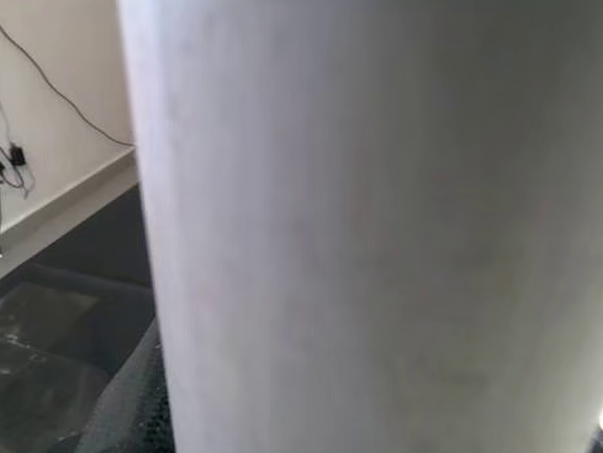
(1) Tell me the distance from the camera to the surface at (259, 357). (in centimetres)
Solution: ~5.6 cm.
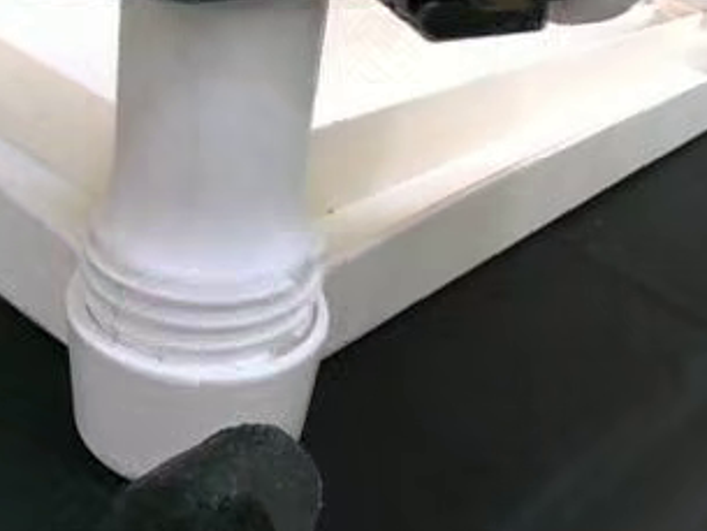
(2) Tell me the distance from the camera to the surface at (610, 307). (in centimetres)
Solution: ~35.7 cm.
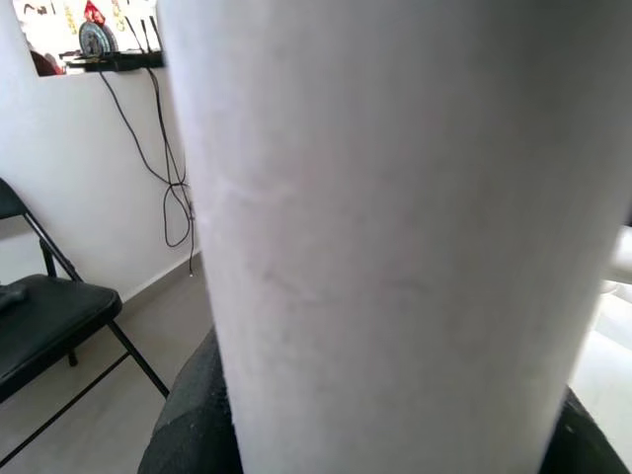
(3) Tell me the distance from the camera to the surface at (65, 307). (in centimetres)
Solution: ~83.2 cm.
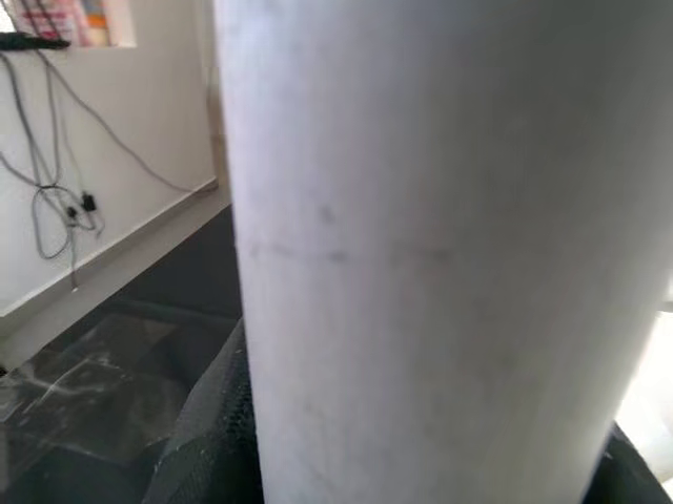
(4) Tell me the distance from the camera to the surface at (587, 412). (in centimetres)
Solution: ~6.2 cm.
